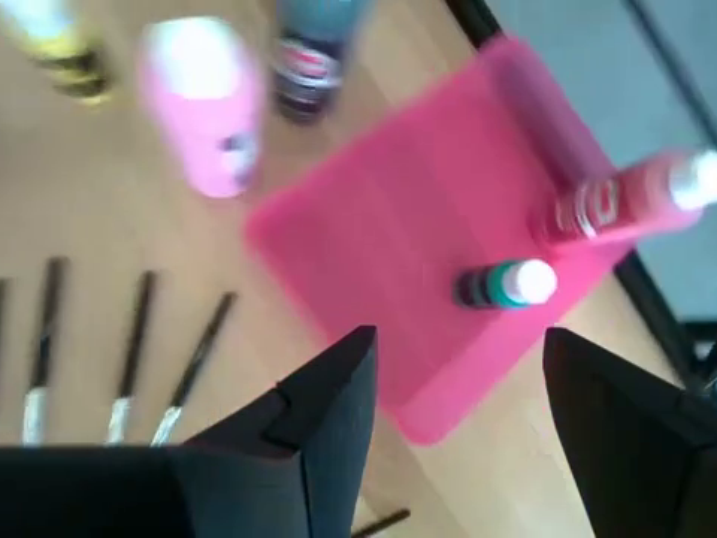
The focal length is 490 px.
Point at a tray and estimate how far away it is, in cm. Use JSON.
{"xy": [378, 224], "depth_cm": 38.1}
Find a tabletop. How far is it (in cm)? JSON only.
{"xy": [66, 195], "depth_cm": 31.7}
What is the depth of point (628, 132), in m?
1.549
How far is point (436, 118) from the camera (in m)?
0.406
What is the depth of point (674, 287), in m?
1.545
